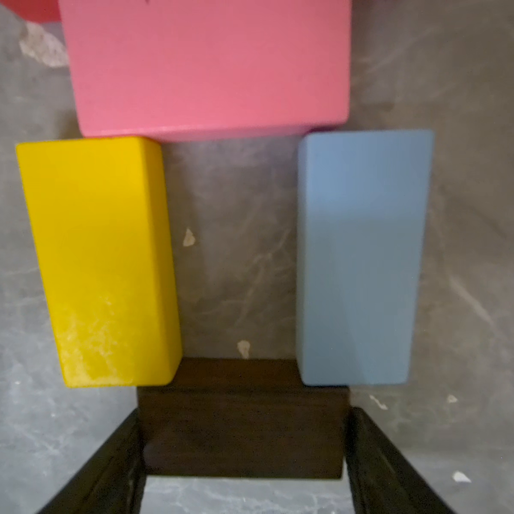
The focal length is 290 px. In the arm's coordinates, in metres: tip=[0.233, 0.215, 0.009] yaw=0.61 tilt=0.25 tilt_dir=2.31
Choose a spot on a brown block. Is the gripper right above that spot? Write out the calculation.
Brown block: pixel (240, 444)
Spot straight below the gripper: (243, 423)
Gap right in the image ≈ 0.000 m
Gap up in the image ≈ 0.003 m
Image right, in the arm's axes = (cos(yaw), sin(yaw)) = (cos(0.61), sin(0.61)) = (0.820, 0.573)
Image up, in the arm's axes = (-sin(yaw), cos(yaw)) = (-0.573, 0.820)
Move = gap right × image right + gap up × image up = 0.000 × (0.820, 0.573) + 0.003 × (-0.573, 0.820) = (-0.002, 0.002) m
Target = tip + move = (0.233, 0.215) + (-0.002, 0.002) = (0.231, 0.217) m
Length of the move = √((-0.002)² + 0.002²) = 0.003 m
Lined up (within 0.02 m)? 0.003 < 0.02, so yes
